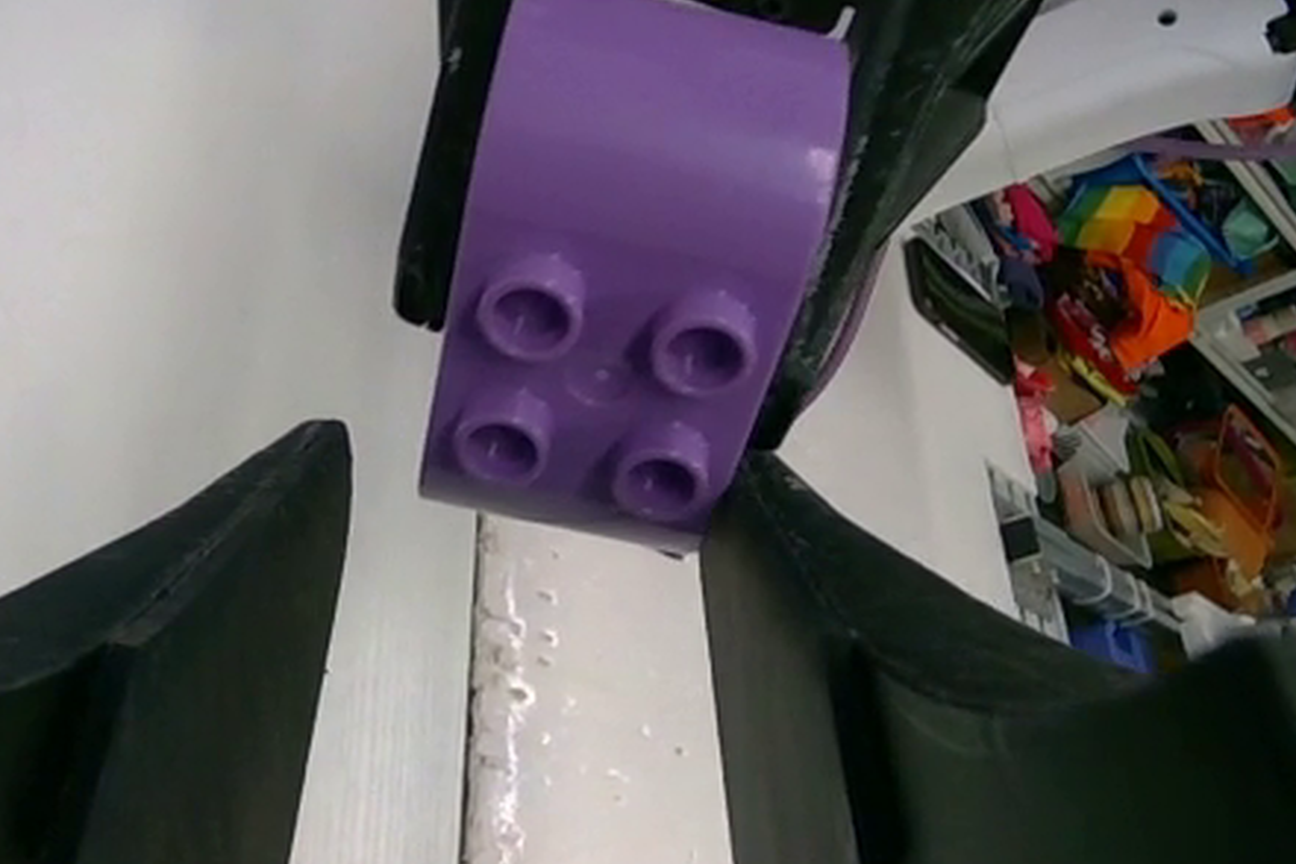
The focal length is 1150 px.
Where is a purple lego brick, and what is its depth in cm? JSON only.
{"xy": [659, 142], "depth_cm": 10.2}
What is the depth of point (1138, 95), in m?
0.422
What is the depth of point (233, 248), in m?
0.450
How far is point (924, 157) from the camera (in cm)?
12.8
